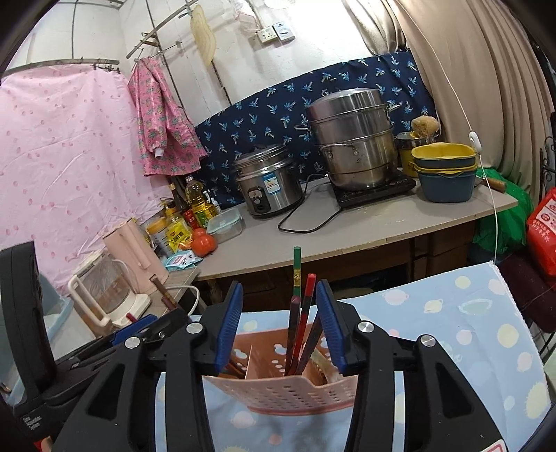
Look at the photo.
How much is the distance from the point at (x=276, y=408) to the point at (x=202, y=106) (centimetres)? Roughly is fine.
Answer: 134
Taking depth into account, what's the distance between the point at (x=230, y=331) and the point at (x=450, y=262) (centimetres)? Roughly is fine.
Answer: 84
Out of the point at (x=276, y=408) and the point at (x=202, y=106), which is closer in?
Answer: point at (x=276, y=408)
Tell me the distance from the viewpoint to the point at (x=230, y=331). In centimetres, please. Roughly is fine.
Answer: 9
Distance of the point at (x=223, y=207) from the lens (centimetres)? Roughly is fine.
Answer: 127
Estimate depth: the point at (x=450, y=262). In centimetres, please. Roughly is fine.
Answer: 61
Is the point at (x=389, y=297) in excess of 20 centimeters from the lens? (yes/no)
Answer: Yes.
the depth at the point at (x=140, y=190) (centimetres)? Roughly is fine.
Answer: 92
